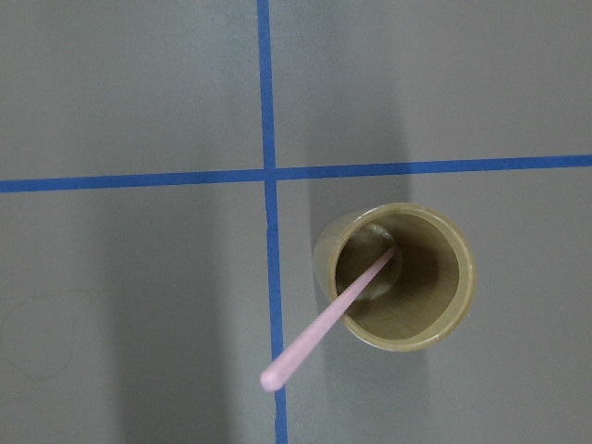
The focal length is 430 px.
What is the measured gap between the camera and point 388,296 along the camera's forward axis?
334 mm

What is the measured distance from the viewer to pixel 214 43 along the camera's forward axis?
35.7 centimetres

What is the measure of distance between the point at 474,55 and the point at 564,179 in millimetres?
130

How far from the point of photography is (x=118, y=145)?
353 millimetres

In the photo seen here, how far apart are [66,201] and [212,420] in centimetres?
21.6

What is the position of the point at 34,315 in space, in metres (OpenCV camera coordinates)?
(-0.214, 0.078, 0.349)

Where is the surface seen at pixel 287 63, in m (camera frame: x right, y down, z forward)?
(-0.008, -0.131, 0.357)

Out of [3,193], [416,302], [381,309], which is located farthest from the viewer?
[3,193]

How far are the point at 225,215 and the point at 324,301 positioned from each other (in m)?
0.108

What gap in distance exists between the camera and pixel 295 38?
14.09 inches

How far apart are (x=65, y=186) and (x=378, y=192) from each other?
259 millimetres

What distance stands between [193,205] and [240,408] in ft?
0.560

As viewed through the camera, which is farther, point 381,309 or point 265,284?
point 265,284

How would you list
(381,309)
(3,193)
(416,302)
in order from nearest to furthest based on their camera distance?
(416,302)
(381,309)
(3,193)

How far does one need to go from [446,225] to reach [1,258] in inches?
13.57

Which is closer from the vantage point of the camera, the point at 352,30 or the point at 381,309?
the point at 381,309

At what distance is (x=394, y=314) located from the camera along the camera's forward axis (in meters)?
0.291

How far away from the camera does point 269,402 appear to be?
35.1 centimetres

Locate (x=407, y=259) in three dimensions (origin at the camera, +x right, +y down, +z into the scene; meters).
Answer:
(0.087, 0.031, 0.337)

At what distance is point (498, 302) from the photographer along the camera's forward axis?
35.7 centimetres

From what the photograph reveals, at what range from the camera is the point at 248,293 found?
353mm

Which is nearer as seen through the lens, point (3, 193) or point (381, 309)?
point (381, 309)

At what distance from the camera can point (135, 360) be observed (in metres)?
0.350
